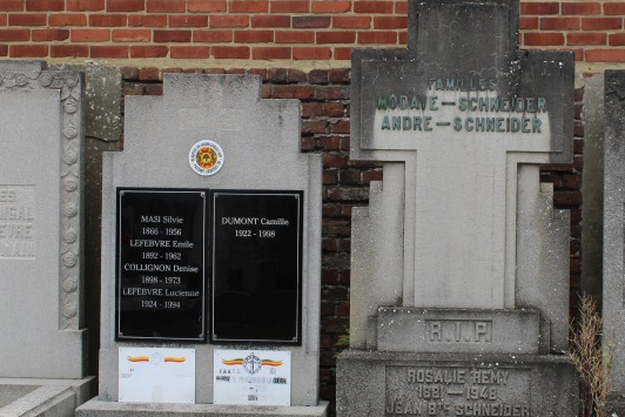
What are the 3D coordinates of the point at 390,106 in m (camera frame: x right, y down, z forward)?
(0.42, -0.55, 5.83)

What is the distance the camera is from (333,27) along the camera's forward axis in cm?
716

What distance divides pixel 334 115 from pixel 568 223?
204 cm

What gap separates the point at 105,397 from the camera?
6.04 m

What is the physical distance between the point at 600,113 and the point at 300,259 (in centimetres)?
230

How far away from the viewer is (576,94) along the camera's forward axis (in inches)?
272

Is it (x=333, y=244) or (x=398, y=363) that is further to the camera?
(x=333, y=244)

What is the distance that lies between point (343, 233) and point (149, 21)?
1.90 m

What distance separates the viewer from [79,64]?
290 inches

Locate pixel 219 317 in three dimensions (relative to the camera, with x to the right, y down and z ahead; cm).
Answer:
(-52, 61, 601)

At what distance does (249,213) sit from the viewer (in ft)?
19.7

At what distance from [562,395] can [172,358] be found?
2138 mm

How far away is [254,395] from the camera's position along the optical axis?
5941 millimetres

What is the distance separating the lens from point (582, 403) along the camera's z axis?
5.77 metres

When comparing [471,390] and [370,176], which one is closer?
[471,390]

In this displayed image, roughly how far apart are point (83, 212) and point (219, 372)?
138cm

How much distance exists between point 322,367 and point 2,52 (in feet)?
9.86

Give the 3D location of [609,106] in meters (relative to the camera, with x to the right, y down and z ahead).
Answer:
(1.58, -0.55, 5.66)

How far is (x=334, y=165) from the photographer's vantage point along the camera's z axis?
7153 mm

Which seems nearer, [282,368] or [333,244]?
[282,368]

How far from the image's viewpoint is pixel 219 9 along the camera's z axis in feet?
23.8
